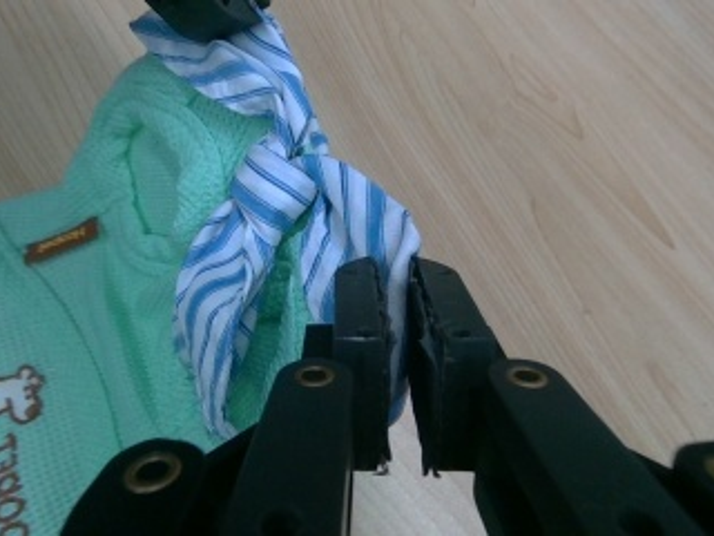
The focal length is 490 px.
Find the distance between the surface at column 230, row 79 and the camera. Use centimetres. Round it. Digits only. 14
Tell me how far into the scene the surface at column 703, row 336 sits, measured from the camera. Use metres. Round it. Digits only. 0.23
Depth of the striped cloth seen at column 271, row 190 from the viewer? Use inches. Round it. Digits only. 4
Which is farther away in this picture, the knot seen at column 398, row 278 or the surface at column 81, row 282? surface at column 81, row 282
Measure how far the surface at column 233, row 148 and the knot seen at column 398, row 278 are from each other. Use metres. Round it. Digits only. 0.07
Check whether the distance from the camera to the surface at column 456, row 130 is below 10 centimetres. nope
